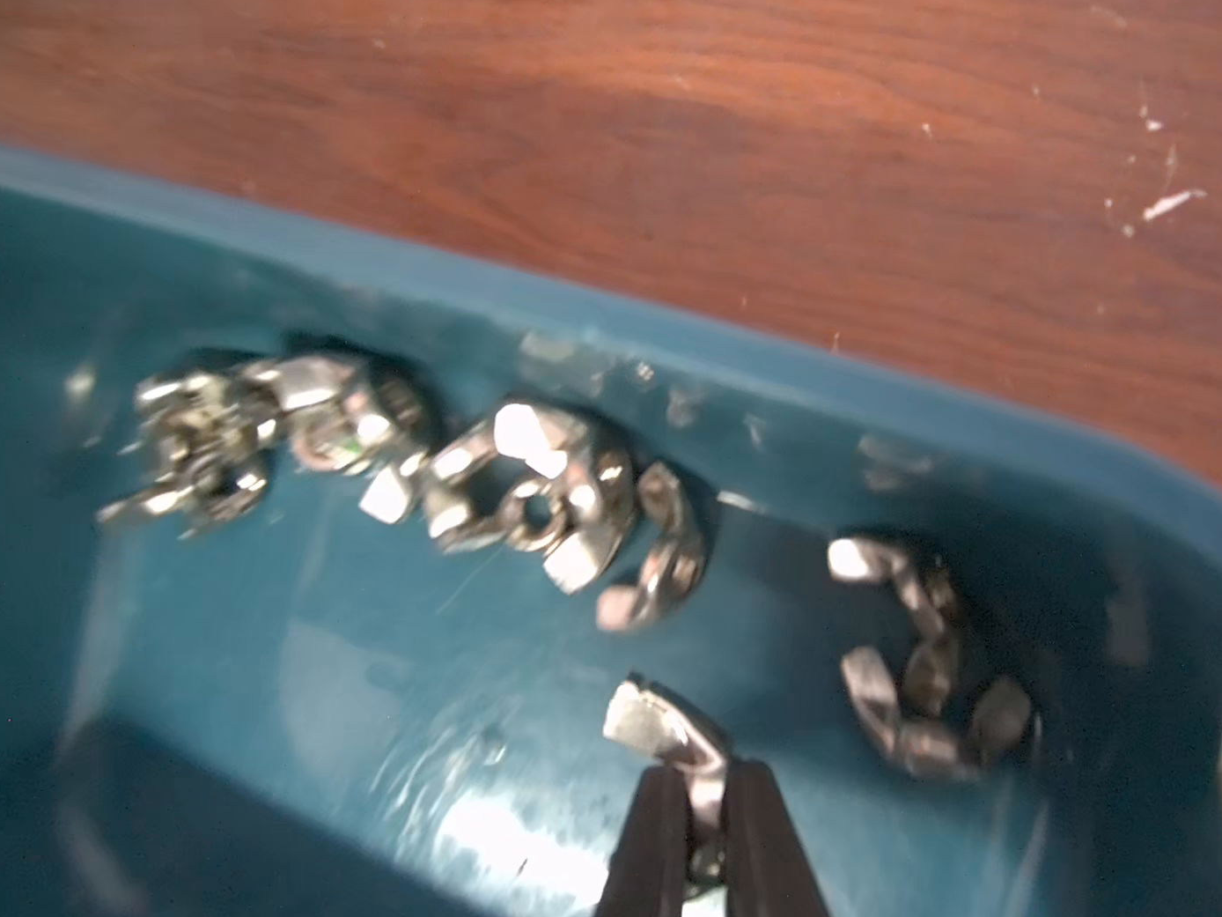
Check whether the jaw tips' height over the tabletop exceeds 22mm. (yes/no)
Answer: Yes
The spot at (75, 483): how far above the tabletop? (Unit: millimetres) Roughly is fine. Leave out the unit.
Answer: 20
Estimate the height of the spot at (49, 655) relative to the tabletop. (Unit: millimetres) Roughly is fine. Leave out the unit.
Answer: 17
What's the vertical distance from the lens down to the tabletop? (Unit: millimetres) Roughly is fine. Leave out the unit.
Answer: 130
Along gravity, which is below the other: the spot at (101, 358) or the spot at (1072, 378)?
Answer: spot at (1072, 378)
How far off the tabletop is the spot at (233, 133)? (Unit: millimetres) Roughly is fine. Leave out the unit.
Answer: 0
